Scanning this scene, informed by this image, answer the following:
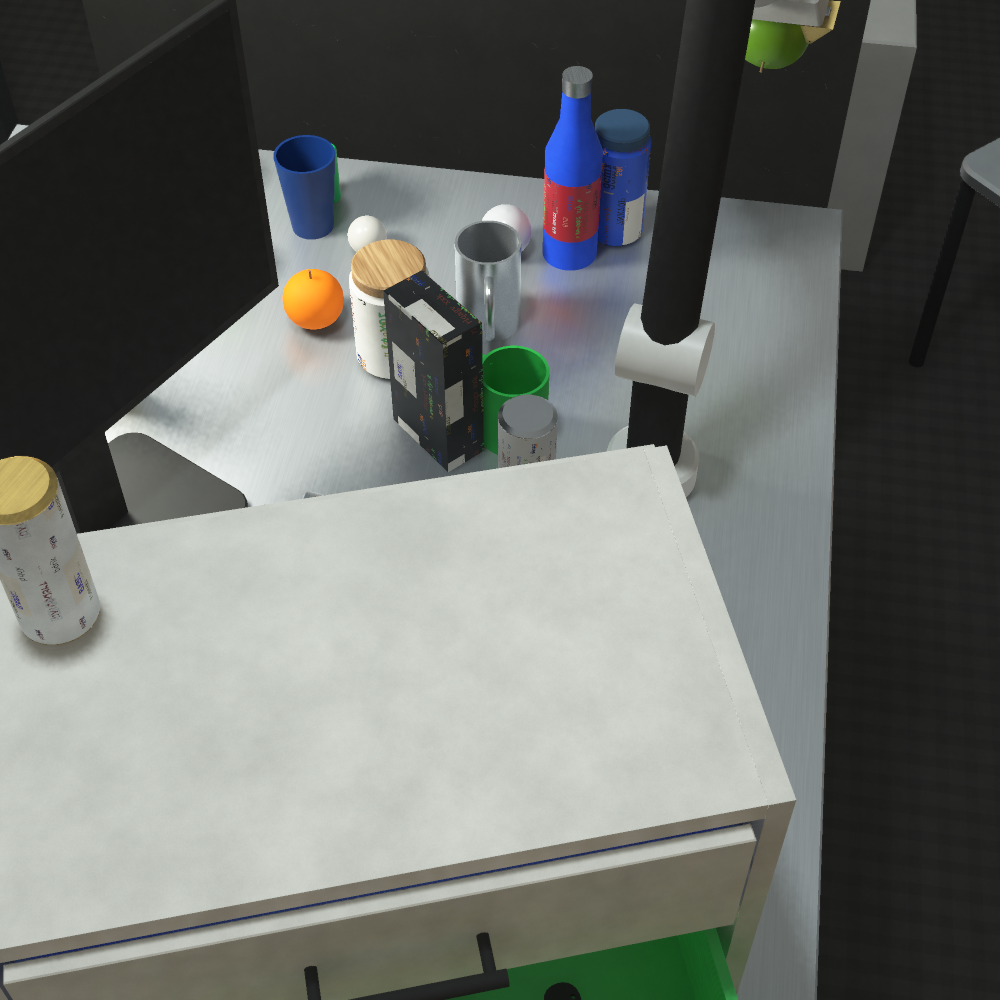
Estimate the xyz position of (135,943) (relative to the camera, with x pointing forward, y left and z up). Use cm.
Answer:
(89.1, 21.2, -25.8)

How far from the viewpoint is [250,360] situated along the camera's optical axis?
159.0 centimetres

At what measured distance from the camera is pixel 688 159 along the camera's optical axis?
121.1 centimetres

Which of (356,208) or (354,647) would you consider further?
(356,208)

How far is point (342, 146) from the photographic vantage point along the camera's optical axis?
213.0cm

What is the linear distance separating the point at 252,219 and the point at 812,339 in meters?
0.60

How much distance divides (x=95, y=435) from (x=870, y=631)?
1.52 m

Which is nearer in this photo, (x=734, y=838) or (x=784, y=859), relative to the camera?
(x=734, y=838)

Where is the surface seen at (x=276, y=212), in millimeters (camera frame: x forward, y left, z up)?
(1740, 254, 327)

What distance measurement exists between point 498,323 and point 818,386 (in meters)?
0.34

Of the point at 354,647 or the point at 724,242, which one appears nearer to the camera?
the point at 354,647

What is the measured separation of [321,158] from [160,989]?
3.320 feet

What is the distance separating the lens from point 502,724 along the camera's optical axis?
3.157ft

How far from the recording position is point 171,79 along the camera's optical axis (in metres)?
1.21

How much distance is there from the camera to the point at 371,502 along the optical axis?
107.7cm

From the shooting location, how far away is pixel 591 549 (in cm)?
105.1

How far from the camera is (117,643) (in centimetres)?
100.2
